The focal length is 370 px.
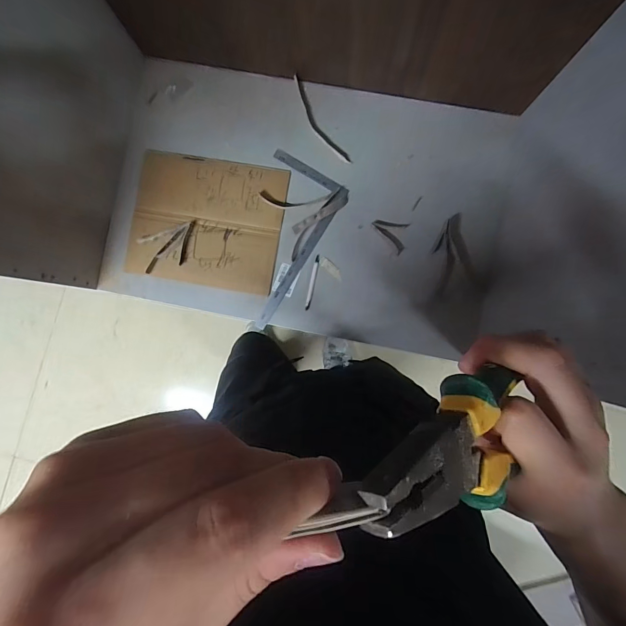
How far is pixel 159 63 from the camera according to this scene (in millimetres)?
733

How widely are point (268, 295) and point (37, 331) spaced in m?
1.190

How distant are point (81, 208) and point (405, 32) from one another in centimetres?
63.2

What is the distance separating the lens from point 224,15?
619mm

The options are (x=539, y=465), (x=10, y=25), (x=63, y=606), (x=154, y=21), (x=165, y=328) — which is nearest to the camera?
(x=63, y=606)

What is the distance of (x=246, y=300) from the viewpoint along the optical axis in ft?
2.401

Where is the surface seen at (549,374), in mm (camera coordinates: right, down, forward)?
(116, 30, 180)

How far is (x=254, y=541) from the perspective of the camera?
0.091 m

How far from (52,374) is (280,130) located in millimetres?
1307

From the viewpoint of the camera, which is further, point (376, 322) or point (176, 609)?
point (376, 322)

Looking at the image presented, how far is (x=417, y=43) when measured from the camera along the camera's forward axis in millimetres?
593

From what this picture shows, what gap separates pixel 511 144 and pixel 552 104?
0.155 meters

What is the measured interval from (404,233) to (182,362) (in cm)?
103.0

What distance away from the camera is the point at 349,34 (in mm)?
604

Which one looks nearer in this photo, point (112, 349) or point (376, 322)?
point (376, 322)

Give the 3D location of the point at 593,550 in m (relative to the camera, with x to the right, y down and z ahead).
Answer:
(0.167, 0.141, 0.217)

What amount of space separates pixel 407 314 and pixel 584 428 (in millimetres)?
543

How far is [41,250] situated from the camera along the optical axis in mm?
602

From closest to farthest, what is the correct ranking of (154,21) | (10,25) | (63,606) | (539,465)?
1. (63,606)
2. (539,465)
3. (10,25)
4. (154,21)

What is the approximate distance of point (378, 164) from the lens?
2.384 feet

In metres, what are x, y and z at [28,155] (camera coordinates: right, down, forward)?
(-0.429, -0.238, 0.551)

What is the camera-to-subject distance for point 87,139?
64.9 cm

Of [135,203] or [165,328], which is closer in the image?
[135,203]
